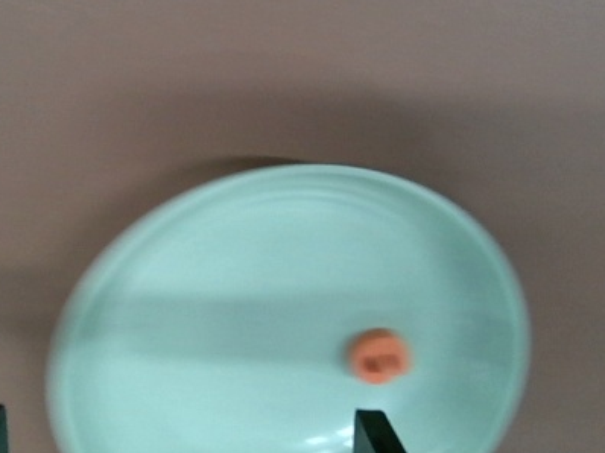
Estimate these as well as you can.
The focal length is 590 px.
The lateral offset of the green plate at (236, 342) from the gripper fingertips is 1.7 cm right.
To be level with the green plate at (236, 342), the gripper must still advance 9.6 cm.
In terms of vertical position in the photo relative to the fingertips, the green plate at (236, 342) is further up.
